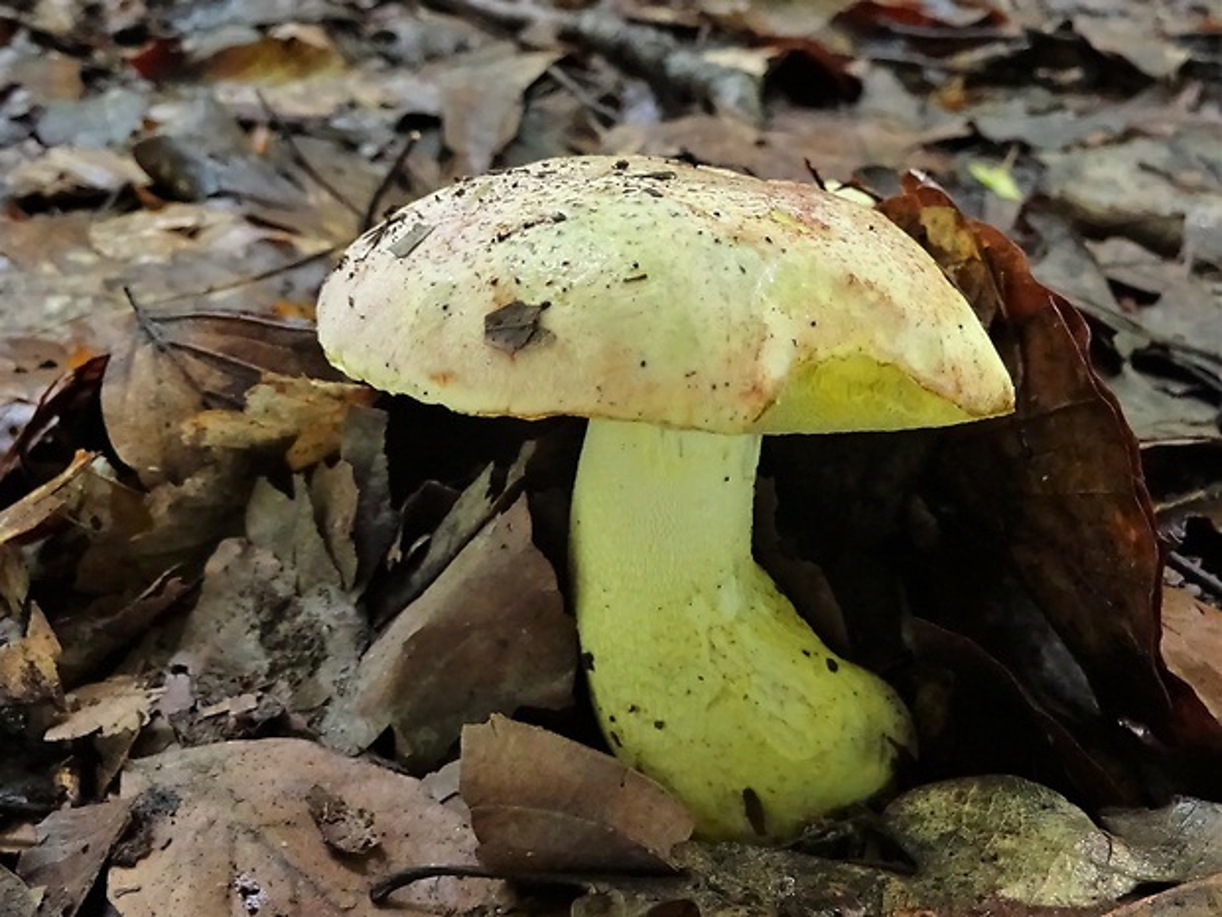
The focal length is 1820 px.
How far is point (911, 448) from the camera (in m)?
0.254
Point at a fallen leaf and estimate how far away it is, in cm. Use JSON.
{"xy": [1059, 478], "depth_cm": 23.7}
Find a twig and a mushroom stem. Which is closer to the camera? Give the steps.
Twig: at (249, 279), depth ≈ 32.3 cm
Mushroom stem: at (714, 641), depth ≈ 22.6 cm
Depths: 22.6 < 32.3
Closer: mushroom stem
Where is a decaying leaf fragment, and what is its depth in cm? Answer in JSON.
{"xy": [464, 649], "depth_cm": 23.2}
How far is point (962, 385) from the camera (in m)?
0.201
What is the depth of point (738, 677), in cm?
22.6
